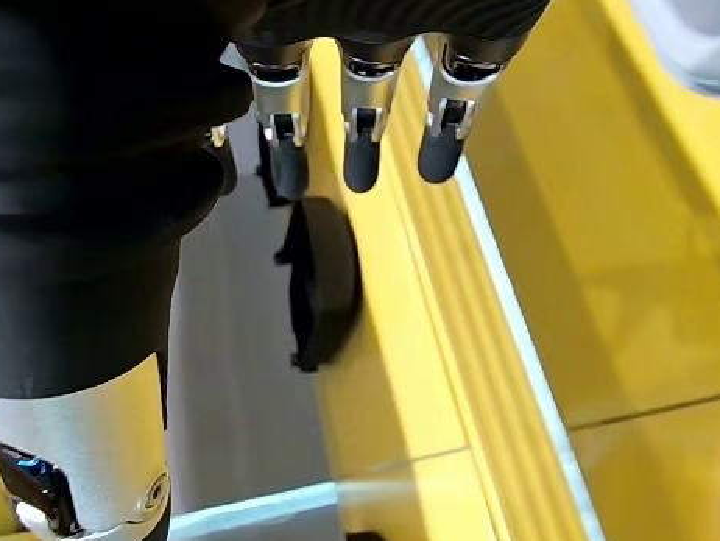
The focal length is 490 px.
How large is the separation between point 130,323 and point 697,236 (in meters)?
0.533

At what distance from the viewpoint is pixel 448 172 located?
165mm

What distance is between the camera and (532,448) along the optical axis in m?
0.242

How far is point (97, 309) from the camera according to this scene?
0.200ft

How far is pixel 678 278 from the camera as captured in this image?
0.494 metres

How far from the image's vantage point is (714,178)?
45.3cm

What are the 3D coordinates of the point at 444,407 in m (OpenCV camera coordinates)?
(0.045, 0.073, 0.266)

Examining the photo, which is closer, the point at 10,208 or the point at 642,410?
the point at 10,208

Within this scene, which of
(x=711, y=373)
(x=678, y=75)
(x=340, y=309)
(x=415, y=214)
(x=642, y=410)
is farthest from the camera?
(x=642, y=410)

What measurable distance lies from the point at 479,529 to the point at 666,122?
42.6cm

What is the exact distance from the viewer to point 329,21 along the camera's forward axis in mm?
82

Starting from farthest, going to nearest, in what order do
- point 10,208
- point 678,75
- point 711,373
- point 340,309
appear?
point 711,373 > point 340,309 > point 678,75 > point 10,208

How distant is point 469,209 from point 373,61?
159mm

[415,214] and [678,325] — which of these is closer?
[415,214]

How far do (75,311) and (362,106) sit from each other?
11.4 cm

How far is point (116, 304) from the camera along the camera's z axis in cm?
6.2

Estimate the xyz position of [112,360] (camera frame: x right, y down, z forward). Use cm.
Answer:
(-3.5, 1.3, 6.7)

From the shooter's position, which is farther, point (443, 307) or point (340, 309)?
point (340, 309)

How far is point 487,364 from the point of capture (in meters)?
0.253

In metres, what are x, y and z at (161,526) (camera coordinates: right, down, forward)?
(-0.038, 0.049, 0.093)

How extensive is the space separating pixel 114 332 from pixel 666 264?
1.810 feet

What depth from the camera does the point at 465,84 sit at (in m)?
0.128

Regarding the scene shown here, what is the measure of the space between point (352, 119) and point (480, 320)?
0.465ft
